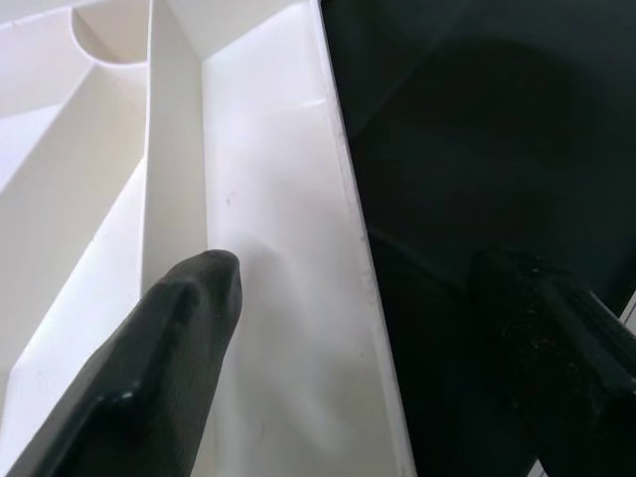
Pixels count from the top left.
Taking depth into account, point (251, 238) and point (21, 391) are 8.7 cm apart.
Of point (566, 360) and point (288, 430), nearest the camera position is point (566, 360).
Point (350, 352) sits 10.0 cm from the camera.
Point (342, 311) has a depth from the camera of 10.6 cm.
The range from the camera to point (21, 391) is 12.7 cm.
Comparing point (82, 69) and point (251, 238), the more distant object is point (82, 69).
